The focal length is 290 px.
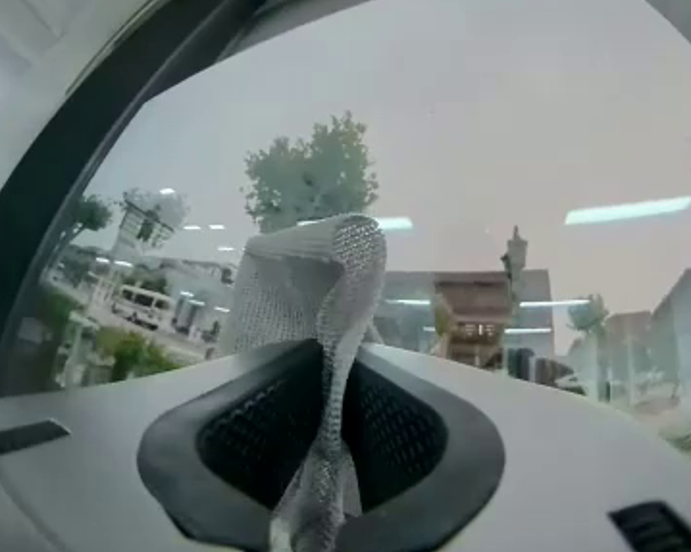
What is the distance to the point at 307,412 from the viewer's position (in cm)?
10.3

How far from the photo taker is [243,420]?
88 millimetres

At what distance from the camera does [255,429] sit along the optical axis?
91 millimetres

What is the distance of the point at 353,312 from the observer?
0.11 meters

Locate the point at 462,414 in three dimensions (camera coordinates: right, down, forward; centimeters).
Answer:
(3.4, 4.3, 8.5)

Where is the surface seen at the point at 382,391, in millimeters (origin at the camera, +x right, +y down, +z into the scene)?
(12, 38, 96)

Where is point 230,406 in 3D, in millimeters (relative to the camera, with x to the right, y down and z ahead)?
(-34, 41, 86)

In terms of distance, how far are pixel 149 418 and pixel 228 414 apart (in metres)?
0.03

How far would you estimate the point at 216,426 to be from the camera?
0.274 ft

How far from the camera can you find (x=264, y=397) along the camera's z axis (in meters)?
0.09

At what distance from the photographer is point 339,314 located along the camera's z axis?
107mm

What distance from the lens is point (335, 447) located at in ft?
0.36

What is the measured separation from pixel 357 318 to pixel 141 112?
76.5 centimetres

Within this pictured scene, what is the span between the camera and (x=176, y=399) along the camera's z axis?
0.09 m

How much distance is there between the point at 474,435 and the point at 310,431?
57mm
